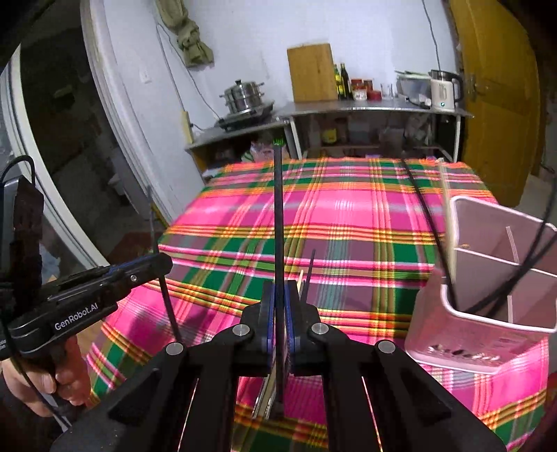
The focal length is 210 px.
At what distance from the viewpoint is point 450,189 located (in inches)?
13.15

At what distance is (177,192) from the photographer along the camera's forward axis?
4.309ft

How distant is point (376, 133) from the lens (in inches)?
49.62

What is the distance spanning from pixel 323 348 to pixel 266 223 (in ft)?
1.071

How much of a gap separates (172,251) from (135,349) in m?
0.217

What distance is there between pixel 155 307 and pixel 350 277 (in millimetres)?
310

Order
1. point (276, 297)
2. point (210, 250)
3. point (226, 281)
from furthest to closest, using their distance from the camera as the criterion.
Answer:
point (210, 250)
point (226, 281)
point (276, 297)

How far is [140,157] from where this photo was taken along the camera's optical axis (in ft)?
3.401

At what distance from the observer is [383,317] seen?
0.212m

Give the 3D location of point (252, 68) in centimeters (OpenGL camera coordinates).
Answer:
(-17.7, 122.4, -123.5)

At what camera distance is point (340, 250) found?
0.984ft

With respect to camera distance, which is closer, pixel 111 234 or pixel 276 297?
pixel 276 297

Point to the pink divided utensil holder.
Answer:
(494, 306)

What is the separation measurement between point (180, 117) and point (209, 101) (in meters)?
0.408

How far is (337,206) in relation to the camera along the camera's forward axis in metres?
0.372

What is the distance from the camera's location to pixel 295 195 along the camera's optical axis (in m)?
0.438

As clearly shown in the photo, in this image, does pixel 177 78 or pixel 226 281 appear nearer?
pixel 226 281

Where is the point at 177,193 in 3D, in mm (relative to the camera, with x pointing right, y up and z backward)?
(-667, 268, -1321)
